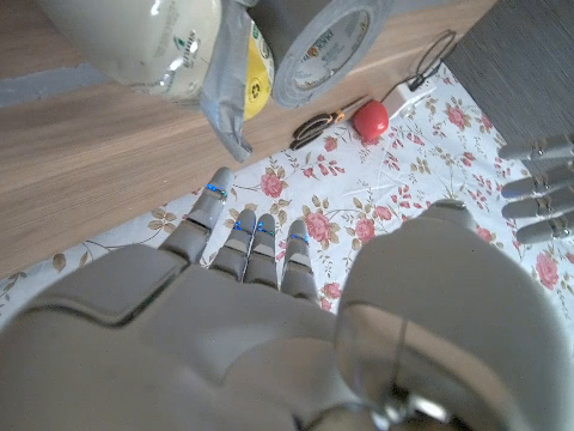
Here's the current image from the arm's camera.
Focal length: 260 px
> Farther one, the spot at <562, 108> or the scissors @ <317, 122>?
That would be the spot at <562, 108>.
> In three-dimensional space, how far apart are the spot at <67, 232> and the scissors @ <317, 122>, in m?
About 0.426 m apart.
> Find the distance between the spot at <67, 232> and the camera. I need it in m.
Somewhere near 0.311 m.
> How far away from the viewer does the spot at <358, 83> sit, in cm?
Approximately 49.3 cm.
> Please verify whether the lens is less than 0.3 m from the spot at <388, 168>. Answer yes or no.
No.
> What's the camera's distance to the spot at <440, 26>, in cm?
About 51.1 cm.
